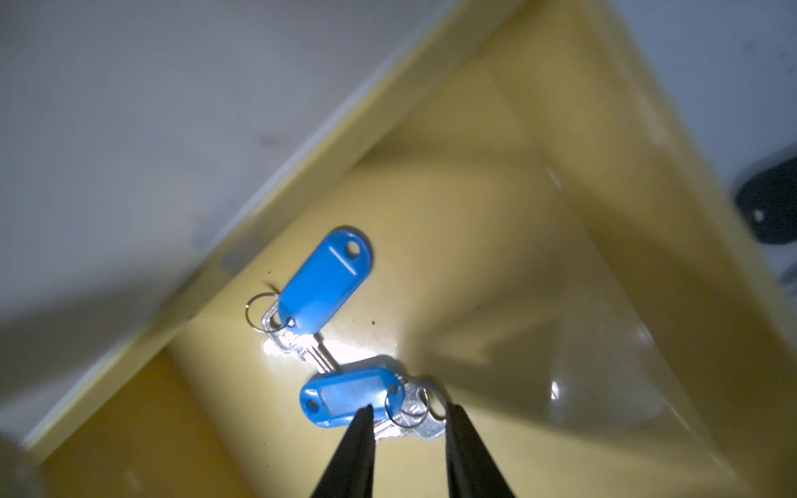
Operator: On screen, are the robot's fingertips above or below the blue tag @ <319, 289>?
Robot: Below.
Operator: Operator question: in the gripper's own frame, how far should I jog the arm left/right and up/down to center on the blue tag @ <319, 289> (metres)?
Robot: Left: 0.036 metres and up: 0.022 metres.
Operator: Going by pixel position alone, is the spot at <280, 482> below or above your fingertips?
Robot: Below.
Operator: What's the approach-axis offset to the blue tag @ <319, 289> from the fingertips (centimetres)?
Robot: 3.9 centimetres.
